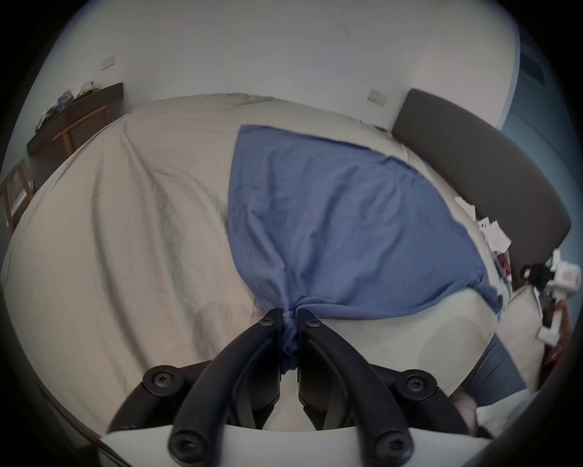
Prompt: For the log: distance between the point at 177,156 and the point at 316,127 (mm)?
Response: ~522 mm

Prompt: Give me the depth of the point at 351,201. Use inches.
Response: 11.5 in, roughly.

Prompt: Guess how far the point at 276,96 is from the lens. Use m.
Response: Maybe 0.965 m.

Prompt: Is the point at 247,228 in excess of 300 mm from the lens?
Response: no

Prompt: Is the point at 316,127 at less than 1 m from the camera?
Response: yes

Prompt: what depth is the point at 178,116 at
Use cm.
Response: Approximately 46.5 cm.

